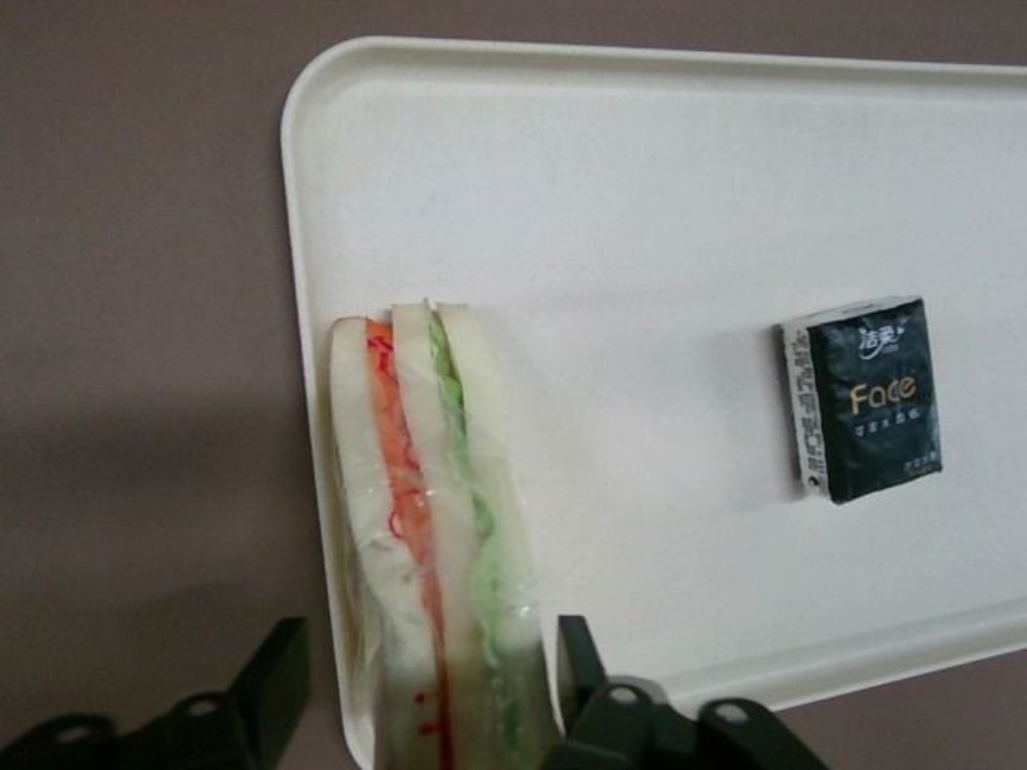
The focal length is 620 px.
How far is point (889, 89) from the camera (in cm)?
26.8
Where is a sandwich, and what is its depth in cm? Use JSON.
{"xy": [429, 544], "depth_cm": 14.5}
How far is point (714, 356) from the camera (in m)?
0.26
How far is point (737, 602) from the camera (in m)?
0.27
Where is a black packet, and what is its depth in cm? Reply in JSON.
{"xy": [867, 398], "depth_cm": 24.5}
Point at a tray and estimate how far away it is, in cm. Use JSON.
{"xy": [642, 191], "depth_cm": 24.2}
